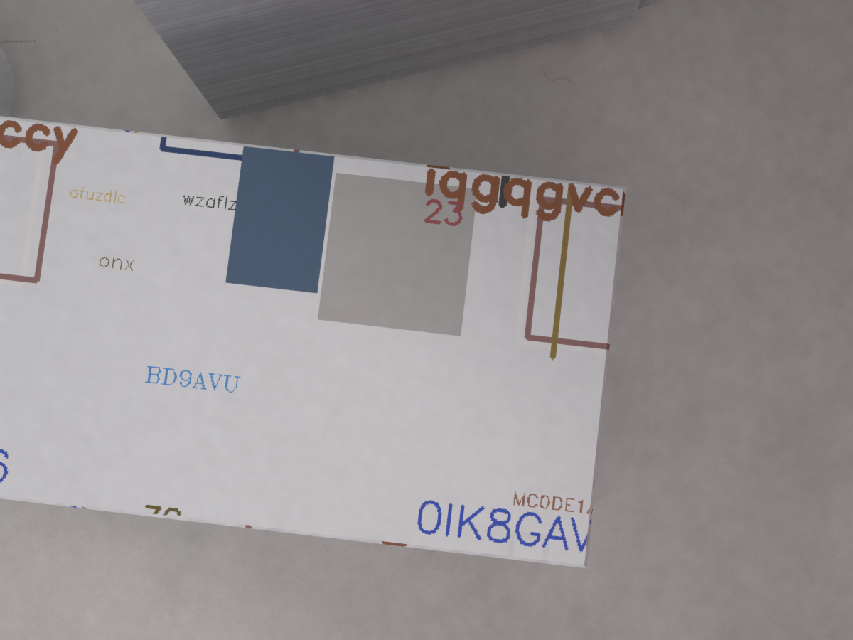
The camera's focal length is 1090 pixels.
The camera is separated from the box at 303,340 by 26.9 cm.
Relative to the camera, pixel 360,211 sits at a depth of 27.2 cm.
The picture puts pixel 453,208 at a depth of 27.1 cm.
